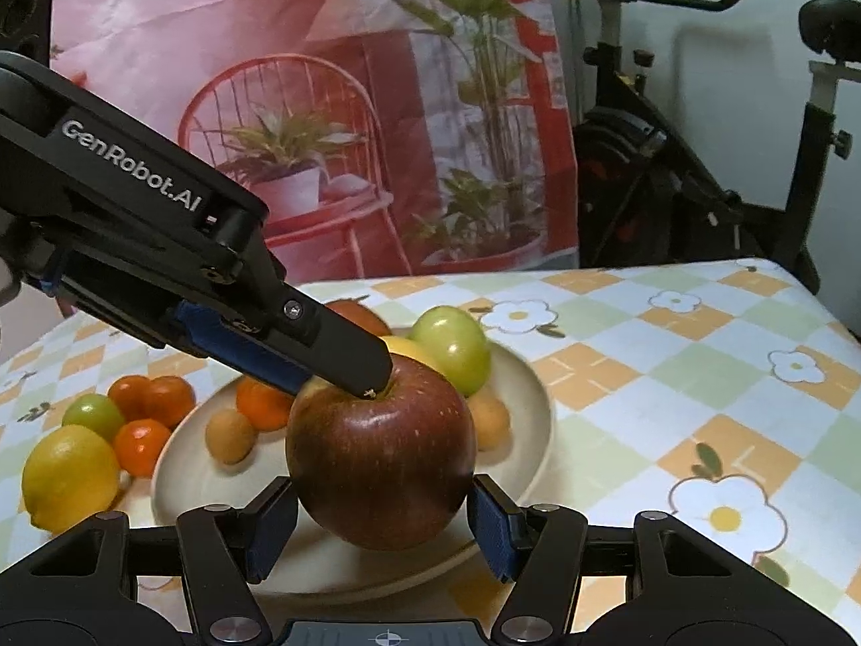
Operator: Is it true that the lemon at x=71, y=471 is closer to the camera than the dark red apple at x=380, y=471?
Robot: no
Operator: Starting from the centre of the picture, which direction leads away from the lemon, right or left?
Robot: right
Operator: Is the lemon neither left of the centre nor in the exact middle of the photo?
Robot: no
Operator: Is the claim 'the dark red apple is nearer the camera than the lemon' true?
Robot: yes
